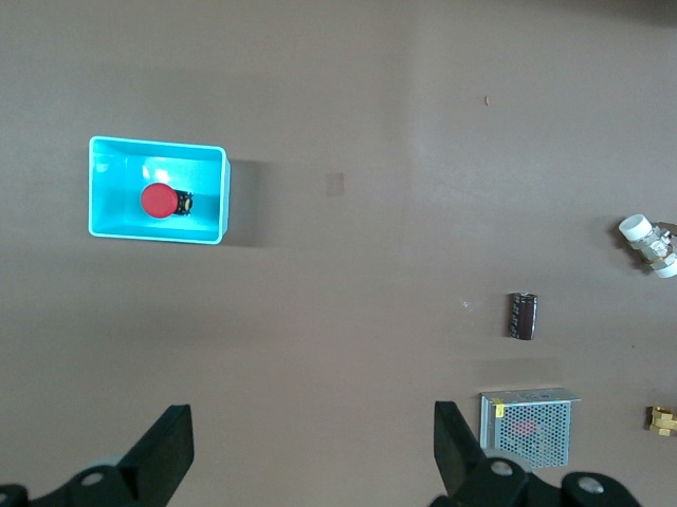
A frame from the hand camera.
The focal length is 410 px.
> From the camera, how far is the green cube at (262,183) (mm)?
green cube not visible
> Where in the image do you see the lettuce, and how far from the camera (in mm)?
not in view
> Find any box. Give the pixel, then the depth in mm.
(160,144), 443 mm
